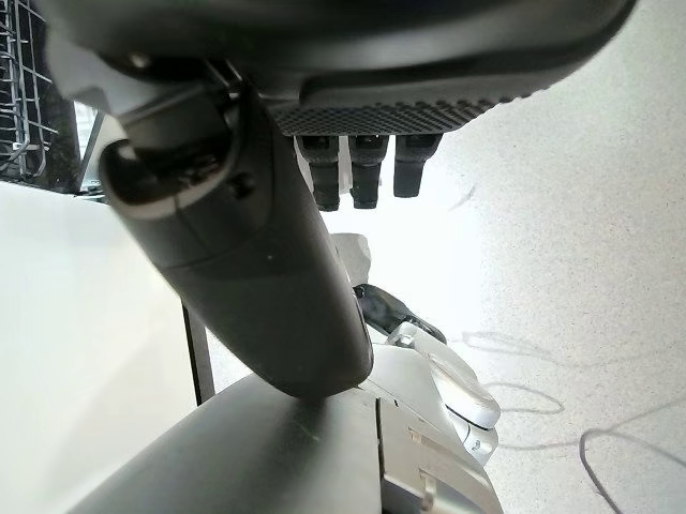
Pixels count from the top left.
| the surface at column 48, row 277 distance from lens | 38.3 centimetres |
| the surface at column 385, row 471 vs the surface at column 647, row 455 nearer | the surface at column 385, row 471 |
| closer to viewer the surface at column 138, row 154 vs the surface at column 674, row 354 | the surface at column 138, row 154 |
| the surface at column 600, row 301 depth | 61.6 centimetres |
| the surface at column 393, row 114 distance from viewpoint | 6.9 centimetres |
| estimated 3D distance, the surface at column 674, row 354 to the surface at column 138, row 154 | 86.2 centimetres |
